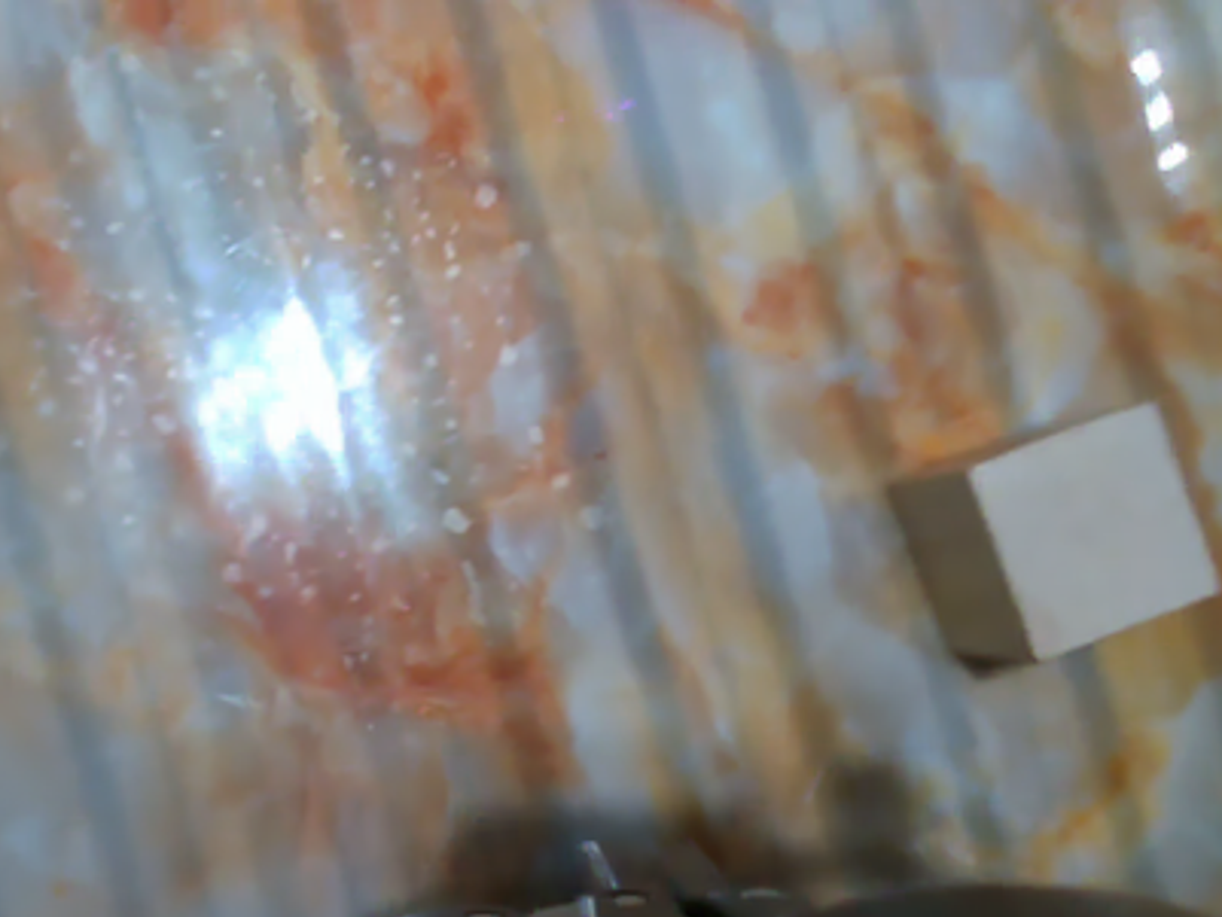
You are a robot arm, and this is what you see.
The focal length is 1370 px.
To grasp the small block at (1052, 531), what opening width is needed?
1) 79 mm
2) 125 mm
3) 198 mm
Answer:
1) 79 mm
